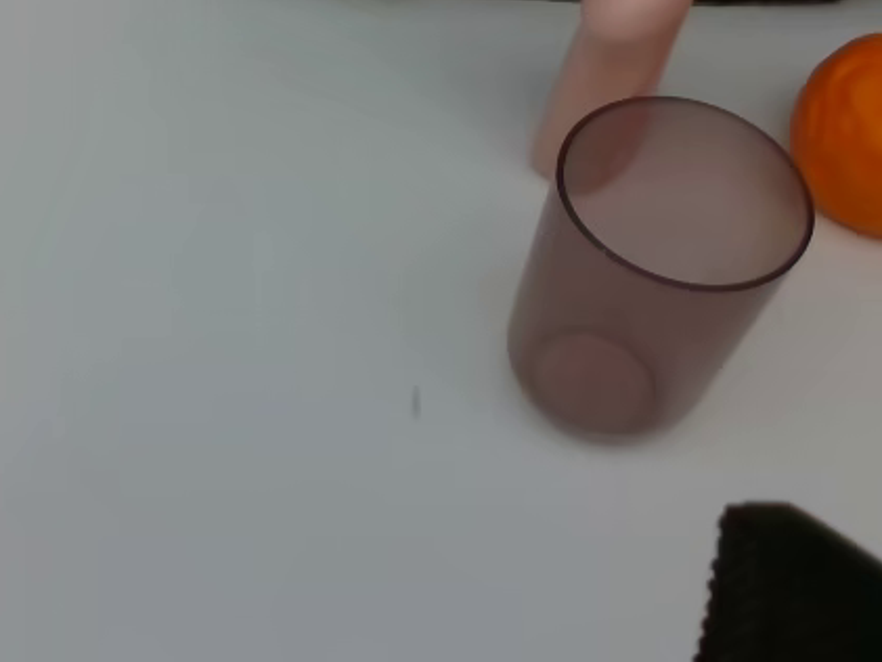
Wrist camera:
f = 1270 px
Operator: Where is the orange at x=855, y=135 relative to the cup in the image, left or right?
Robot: right
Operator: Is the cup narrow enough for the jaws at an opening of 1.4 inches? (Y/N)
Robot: N
